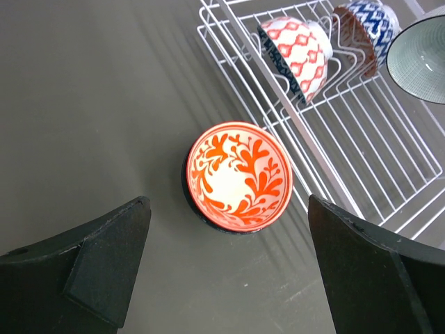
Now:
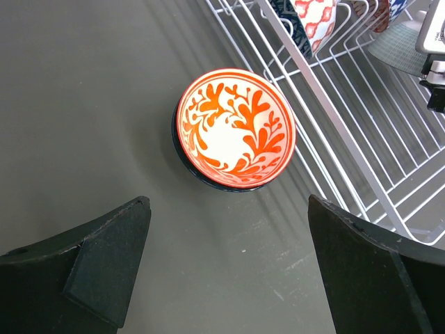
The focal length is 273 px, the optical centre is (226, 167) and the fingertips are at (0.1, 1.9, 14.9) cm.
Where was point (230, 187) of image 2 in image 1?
[234, 231]
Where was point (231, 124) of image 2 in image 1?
[233, 168]
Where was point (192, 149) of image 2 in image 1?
[199, 194]
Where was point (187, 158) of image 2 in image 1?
[195, 205]
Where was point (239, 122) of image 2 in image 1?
[241, 165]
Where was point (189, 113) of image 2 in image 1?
[196, 161]
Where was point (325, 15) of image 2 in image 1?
[318, 73]
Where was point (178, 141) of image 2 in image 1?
[187, 189]
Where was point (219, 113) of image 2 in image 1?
[223, 158]
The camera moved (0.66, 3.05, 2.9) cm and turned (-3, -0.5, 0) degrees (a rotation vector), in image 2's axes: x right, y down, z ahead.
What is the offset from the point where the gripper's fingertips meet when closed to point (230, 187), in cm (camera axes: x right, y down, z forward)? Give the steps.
Same point in image 1: (234, 231)
Lens distortion: small
Without the rotation = (234, 231) rotated by (3, 0.5, 0) degrees = (236, 216)
Parallax in y = 216 − 187 = 29 px
Pixels from centre = 216 − 167 = 49 px
Depth = (focal length × move down − pixels from centre × move ahead) / parallax = (273 × 3.05 − 49 × 2.9) / 29 = (832.65 − 142.1) / 29 = 690.55 / 29 = 23.8 cm
Right of the camera = (x − centre x) × depth / focal length = (230 − 226) × 23.8 / 273 = 0.3 cm
Down from the camera = (y − centre y) × depth / focal length = (187 − 167) × 23.8 / 273 = 1.7 cm
Offset = (right, down, depth) − fingertips = (0.3, 1.7, 23.8) − (0.1, 1.9, 14.9) = (0.2, -0.2, 8.9) cm
Is that point where the fingertips would close? no
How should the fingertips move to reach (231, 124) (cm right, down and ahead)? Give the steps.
Same point in image 1: (233, 168)
Lens distortion: small
Without the rotation = (233, 168) rotated by (3, 0.5, 0) degrees = (235, 154)
Parallax in y = 154 − 124 = 30 px
Pixels from centre = 154 − 167 = -13 px
Depth = (focal length × move down − pixels from centre × move ahead) / parallax = (273 × 3.05 − (-13) × 2.9) / 30 = (832.65 − (-37.7)) / 30 = 870.35 / 30 = 29.0 cm
Right of the camera = (x − centre x) × depth / focal length = (231 − 226) × 29.0 / 273 = 0.5 cm
Down from the camera = (y − centre y) × depth / focal length = (124 − 167) × 29.0 / 273 = -4.6 cm
Offset = (right, down, depth) − fingertips = (0.5, -4.6, 29.0) − (0.1, 1.9, 14.9) = (0.4, -6.5, 14.1) cm
Is that point where the fingertips would close? no
